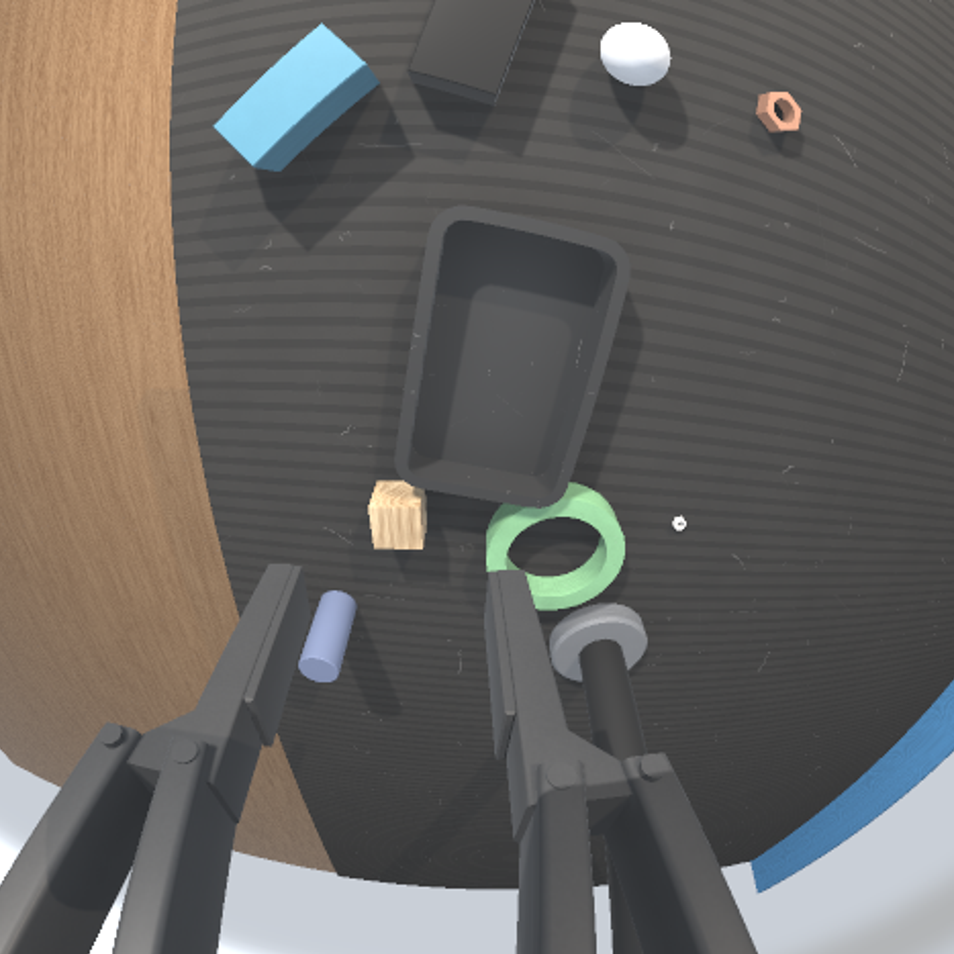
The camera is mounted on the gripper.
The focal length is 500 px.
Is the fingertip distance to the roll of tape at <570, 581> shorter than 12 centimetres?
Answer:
No.
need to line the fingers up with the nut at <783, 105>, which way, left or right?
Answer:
right
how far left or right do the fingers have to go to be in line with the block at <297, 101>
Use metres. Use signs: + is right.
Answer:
-0.064
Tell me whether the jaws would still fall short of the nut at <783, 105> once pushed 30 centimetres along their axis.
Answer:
No.
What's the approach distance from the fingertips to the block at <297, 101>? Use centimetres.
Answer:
17.4
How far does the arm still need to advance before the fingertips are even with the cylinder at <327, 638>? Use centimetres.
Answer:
17.9
